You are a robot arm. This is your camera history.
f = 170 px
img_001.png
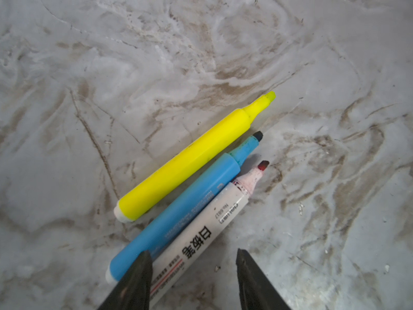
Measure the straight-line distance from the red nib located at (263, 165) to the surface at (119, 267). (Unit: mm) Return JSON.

{"value_mm": 103}

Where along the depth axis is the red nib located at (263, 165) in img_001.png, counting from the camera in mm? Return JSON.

{"value_mm": 117}

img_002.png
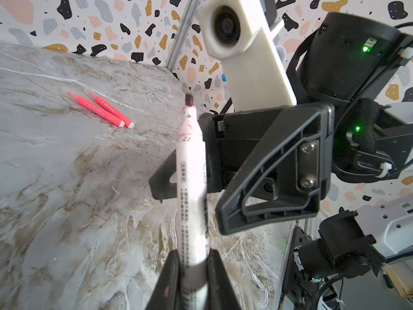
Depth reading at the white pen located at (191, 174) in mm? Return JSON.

{"value_mm": 84}

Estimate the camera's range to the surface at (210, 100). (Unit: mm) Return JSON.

{"value_mm": 767}

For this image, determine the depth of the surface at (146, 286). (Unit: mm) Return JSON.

{"value_mm": 216}

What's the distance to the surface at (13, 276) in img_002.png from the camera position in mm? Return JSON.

{"value_mm": 159}

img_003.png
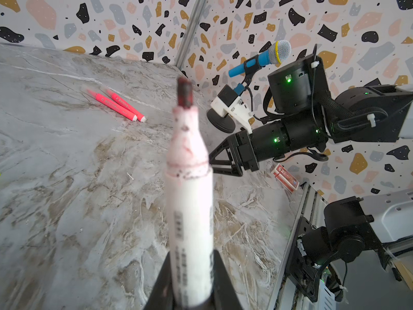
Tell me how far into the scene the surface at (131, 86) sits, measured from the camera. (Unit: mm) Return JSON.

{"value_mm": 503}

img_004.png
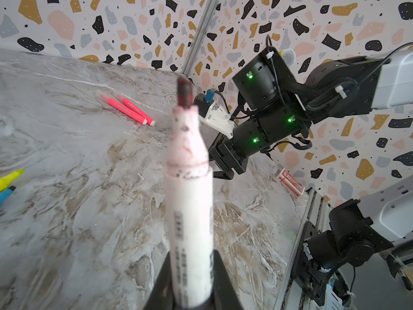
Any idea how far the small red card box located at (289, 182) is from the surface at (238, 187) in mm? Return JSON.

{"value_mm": 220}

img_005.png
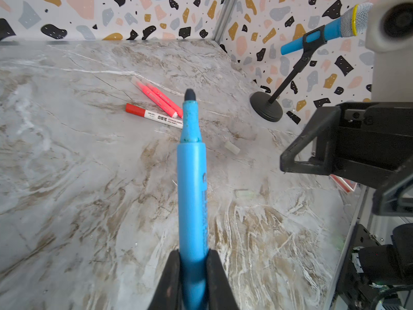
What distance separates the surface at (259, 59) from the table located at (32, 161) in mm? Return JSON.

{"value_mm": 725}

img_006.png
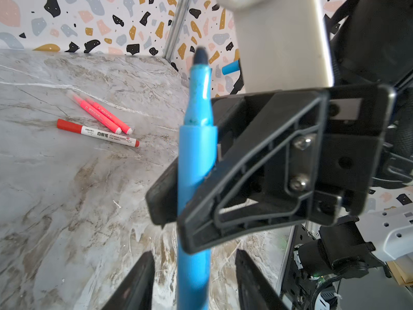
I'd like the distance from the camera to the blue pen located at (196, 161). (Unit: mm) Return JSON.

{"value_mm": 69}

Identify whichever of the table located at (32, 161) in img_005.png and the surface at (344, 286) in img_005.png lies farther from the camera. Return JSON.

{"value": "surface at (344, 286) in img_005.png"}

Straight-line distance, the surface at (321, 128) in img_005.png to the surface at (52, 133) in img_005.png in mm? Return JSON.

{"value_mm": 370}

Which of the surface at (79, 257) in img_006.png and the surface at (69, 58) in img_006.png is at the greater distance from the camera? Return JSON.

{"value": "surface at (69, 58) in img_006.png"}

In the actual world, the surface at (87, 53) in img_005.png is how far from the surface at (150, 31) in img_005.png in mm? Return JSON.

{"value_mm": 232}

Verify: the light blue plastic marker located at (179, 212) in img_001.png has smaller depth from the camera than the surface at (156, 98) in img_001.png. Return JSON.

{"value": true}

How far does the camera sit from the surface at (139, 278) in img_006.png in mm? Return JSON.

{"value_mm": 71}

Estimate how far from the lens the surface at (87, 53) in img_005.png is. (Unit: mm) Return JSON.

{"value_mm": 397}

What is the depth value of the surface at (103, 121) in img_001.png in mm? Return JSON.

{"value_mm": 121}

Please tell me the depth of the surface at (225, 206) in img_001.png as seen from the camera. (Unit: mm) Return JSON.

{"value_mm": 100}

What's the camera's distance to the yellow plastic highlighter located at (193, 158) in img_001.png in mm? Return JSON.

{"value_mm": 107}

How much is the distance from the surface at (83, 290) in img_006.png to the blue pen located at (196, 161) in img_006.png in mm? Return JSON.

{"value_mm": 250}

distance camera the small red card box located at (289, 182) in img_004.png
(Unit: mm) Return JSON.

{"value_mm": 576}

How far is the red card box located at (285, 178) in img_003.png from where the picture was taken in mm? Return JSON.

{"value_mm": 573}

